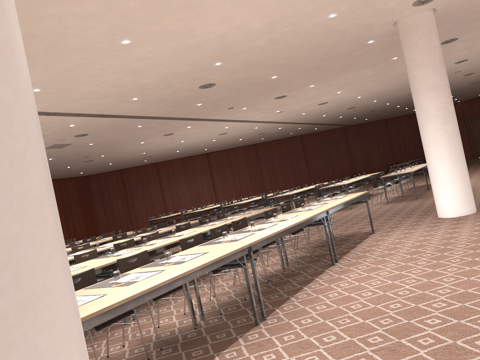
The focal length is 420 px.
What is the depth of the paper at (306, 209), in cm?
693.1
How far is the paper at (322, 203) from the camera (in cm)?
748.0
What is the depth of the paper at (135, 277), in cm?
367.5
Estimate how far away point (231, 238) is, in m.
5.050
